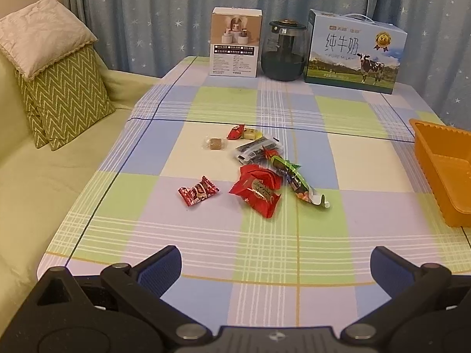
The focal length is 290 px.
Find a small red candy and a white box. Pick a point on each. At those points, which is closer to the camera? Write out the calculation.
Small red candy: pixel (199, 191), depth ≈ 41.0 cm
White box: pixel (235, 43), depth ≈ 72.0 cm
Comparison: 41.0 < 72.0
Closer: small red candy
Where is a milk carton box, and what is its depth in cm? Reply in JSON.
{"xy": [356, 53], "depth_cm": 74.0}
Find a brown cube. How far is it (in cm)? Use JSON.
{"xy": [215, 143], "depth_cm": 51.2}
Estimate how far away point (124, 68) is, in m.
1.294
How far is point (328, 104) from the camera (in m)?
0.702
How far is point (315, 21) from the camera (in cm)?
68.6
